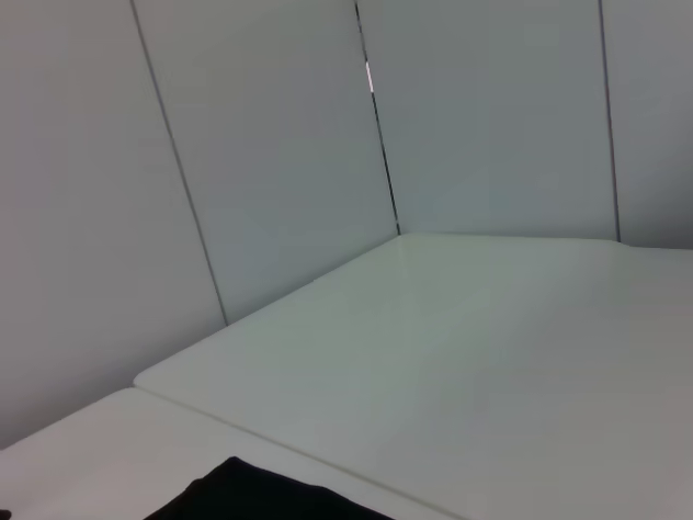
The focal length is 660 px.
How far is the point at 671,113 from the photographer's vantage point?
841mm

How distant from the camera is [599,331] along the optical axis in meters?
0.711

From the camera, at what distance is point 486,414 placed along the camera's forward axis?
61.0 cm

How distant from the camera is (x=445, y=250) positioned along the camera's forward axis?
1087 millimetres

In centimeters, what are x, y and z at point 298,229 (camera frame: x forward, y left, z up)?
(107.9, 7.8, 4.9)

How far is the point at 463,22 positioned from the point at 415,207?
331 mm

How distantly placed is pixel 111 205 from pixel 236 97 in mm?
241

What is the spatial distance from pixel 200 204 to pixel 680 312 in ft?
2.069

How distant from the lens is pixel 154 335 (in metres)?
0.934

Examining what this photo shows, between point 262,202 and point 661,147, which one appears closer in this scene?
point 661,147

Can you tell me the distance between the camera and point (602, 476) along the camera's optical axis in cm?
49.7

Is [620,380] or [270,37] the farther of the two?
[270,37]

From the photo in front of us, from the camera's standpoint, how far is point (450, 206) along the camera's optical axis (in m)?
1.135

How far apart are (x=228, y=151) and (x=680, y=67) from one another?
0.605 m

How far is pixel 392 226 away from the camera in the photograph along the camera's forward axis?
1.223 m

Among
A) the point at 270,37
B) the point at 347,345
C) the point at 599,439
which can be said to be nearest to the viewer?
the point at 599,439

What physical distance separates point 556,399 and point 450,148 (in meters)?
0.571

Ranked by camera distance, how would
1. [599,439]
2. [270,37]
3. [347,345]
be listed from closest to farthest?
[599,439], [347,345], [270,37]

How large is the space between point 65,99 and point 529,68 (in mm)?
616

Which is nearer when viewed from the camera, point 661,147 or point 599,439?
point 599,439

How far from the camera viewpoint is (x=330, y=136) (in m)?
1.096

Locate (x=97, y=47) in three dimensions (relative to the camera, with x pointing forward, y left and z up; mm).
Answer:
(832, 307, 262)

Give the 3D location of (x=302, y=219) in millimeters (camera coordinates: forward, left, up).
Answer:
(1081, 72, 65)
